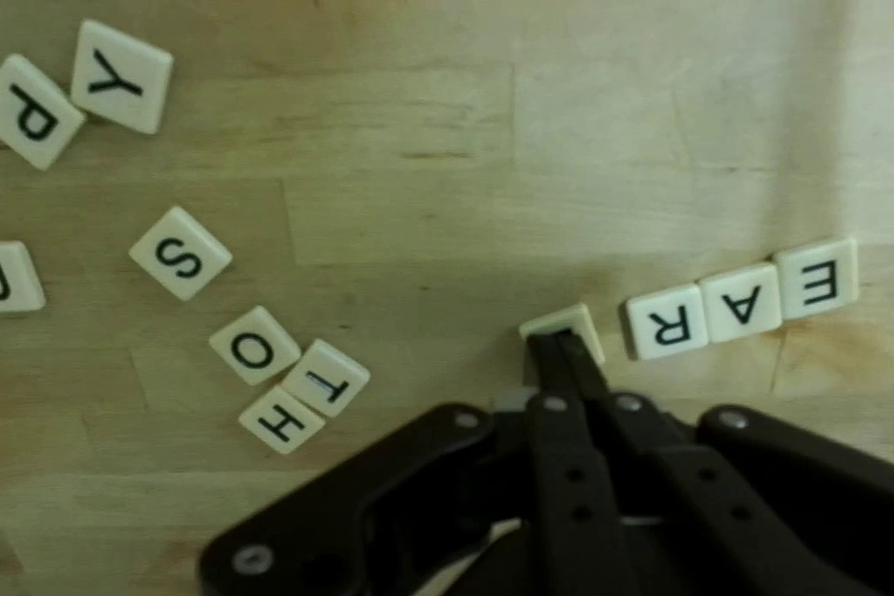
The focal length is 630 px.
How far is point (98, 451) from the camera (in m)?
0.20
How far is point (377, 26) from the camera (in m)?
0.14
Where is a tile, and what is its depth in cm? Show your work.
Pixel: (123, 67)
Edge pixels: (103, 116), (136, 38)
Size in pixels = √((136 − 103)² + (116 − 38)²) = 85 px
Real size ≈ 1.9 cm
Depth = focal length × real size / size in pixels = 630 × 1.9 / 85 = 14.1 cm
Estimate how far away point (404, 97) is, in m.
0.14
